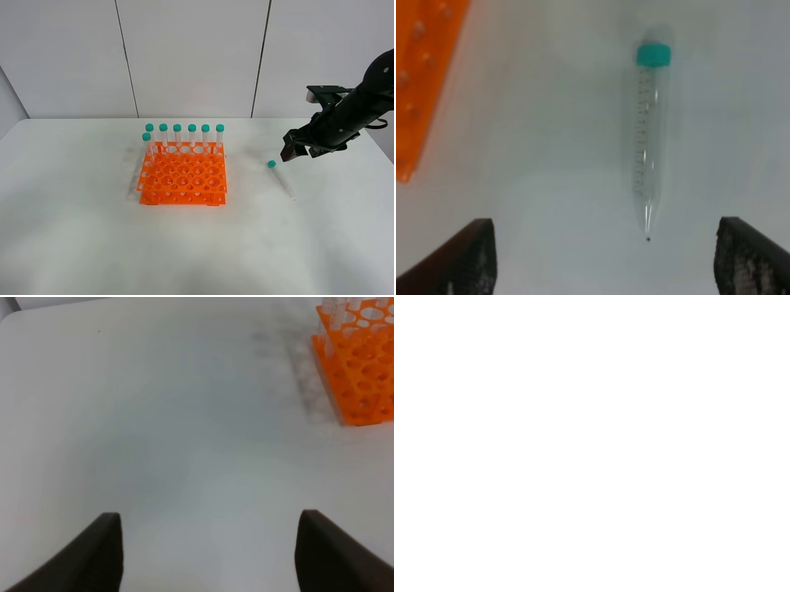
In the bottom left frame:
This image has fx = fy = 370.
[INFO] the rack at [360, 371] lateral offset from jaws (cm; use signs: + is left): -14.4
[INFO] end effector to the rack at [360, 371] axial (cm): 24.0
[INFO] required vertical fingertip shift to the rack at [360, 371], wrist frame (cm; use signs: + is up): 0.4
